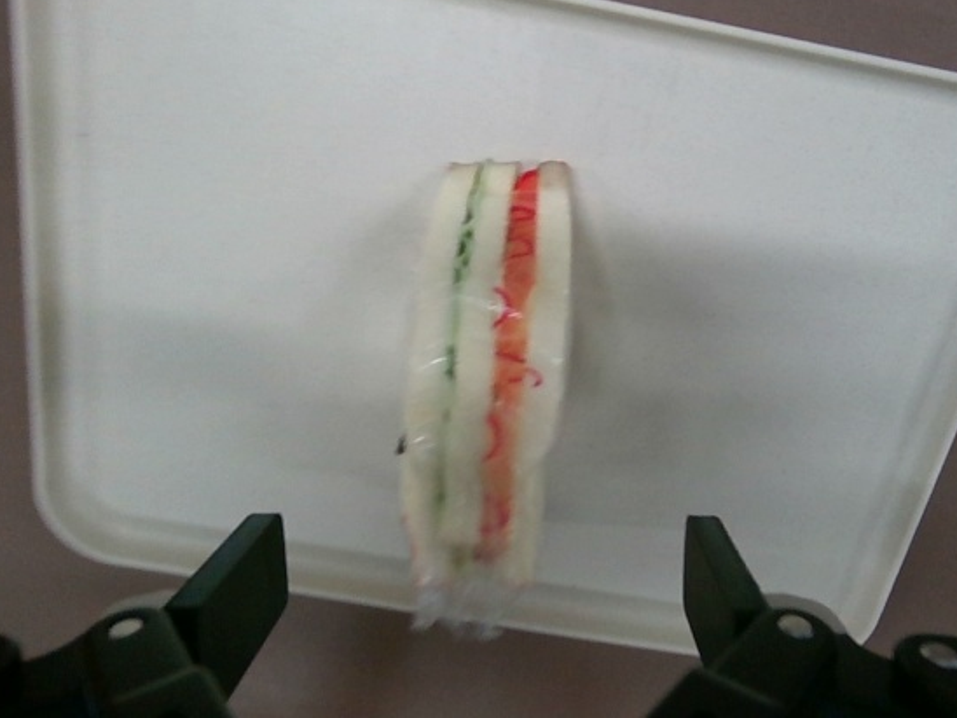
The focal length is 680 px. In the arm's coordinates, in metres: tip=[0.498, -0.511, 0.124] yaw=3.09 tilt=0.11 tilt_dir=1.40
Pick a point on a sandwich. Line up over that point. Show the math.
Sandwich: pixel (488, 423)
Going straight down, the gripper lands at: (500, 451)
Error right in the image: about -0.004 m
Error up in the image: about 0.006 m
Image right, in the arm's axes = (cos(yaw), sin(yaw)) = (cos(3.09), sin(3.09)) = (-0.999, 0.052)
Image up, in the arm's axes = (-sin(yaw), cos(yaw)) = (-0.052, -0.999)
Move = error right * image right + error up * image up = -0.004 * (-0.999, 0.052) + 0.006 * (-0.052, -0.999) = (0.004, -0.006) m
Target = tip + move = (0.498, -0.511) + (0.004, -0.006) = (0.502, -0.517) m
Distance to move = sqrt(0.004^2 + (-0.006)^2) = 0.007 m
Lined up to begin with (within 0.02 m)? 0.007 < 0.02, so yes
